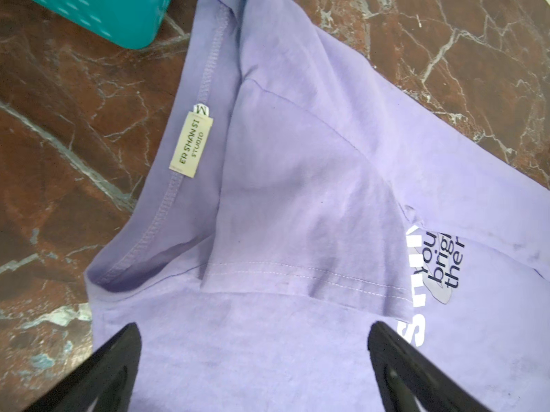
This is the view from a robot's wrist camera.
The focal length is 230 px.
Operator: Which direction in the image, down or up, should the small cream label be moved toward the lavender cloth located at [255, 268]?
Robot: down
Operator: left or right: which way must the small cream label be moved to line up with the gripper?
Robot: right
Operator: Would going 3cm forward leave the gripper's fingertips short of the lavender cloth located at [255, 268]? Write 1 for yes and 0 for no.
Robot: 1
